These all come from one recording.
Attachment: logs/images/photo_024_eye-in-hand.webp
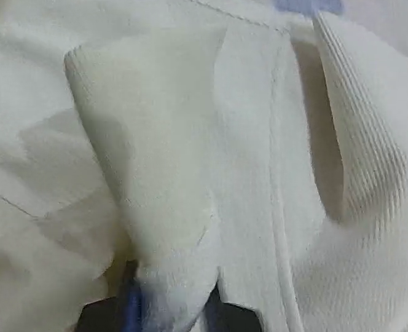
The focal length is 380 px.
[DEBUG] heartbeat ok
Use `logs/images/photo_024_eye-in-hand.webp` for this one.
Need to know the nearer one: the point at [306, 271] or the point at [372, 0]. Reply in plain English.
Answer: The point at [306, 271] sits closer.
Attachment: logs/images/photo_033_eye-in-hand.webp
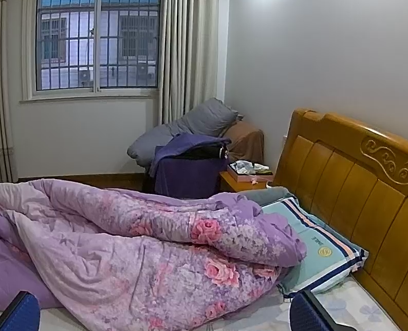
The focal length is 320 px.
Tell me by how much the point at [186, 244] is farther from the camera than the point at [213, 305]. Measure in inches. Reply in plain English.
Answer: 7.1 inches, approximately.
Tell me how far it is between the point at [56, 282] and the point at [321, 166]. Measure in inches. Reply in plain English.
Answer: It comes to 51.8 inches.
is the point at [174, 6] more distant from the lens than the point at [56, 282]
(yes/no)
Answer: Yes
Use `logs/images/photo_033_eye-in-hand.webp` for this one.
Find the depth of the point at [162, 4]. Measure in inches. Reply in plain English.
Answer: Close to 110.5 inches.
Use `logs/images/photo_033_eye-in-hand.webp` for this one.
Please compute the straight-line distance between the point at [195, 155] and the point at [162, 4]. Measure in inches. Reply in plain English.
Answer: 63.8 inches
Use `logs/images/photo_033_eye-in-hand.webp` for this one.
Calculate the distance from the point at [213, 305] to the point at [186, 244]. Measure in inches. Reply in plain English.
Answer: That's roughly 9.9 inches.
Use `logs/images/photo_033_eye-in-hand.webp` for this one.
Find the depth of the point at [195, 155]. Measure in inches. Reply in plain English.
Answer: It's roughly 91.5 inches from the lens.
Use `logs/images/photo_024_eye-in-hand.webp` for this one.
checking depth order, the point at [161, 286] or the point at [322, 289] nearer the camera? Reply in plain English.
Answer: The closer one is the point at [161, 286].
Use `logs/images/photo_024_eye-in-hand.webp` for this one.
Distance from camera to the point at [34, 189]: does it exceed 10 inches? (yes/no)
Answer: No
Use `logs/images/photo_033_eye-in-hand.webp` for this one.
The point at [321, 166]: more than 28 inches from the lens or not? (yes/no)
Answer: Yes
